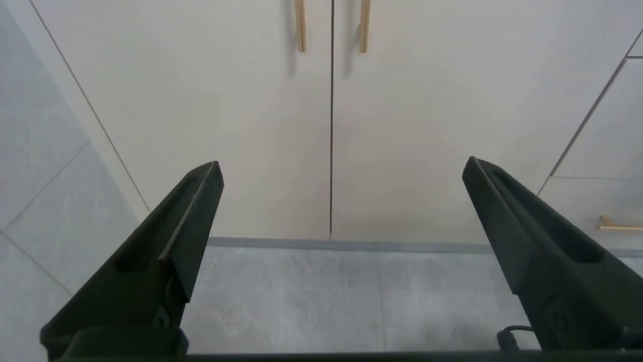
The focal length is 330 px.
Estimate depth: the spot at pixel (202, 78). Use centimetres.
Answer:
46.4
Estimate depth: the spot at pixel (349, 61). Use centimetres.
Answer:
44.0
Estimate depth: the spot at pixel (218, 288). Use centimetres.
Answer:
74.8
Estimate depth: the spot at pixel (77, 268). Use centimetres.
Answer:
53.1
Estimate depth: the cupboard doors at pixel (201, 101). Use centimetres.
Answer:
48.9
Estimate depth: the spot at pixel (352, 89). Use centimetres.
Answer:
47.0
